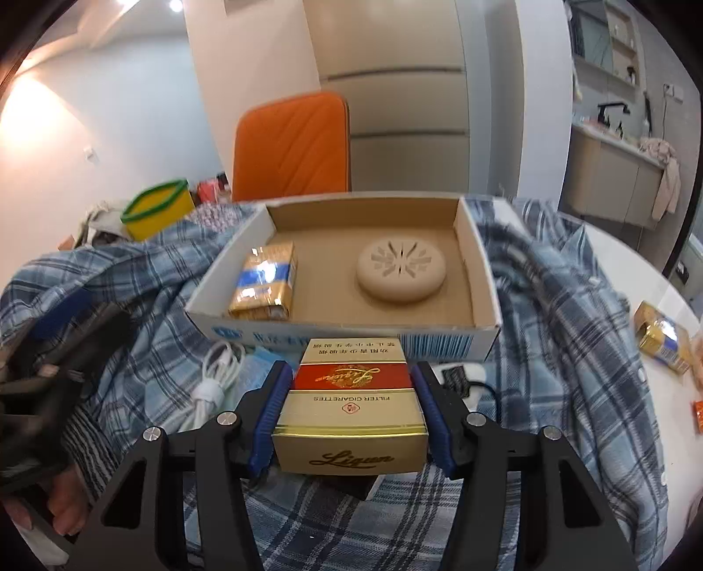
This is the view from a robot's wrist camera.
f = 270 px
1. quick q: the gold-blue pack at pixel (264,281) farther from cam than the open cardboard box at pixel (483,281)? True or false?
True
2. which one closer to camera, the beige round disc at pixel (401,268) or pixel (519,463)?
Pixel (519,463)
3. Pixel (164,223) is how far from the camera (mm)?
Approx. 355 millimeters
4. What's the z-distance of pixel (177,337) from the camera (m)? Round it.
Approx. 0.23 meters
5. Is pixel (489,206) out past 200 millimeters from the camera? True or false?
True
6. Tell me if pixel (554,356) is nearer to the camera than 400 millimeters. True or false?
True
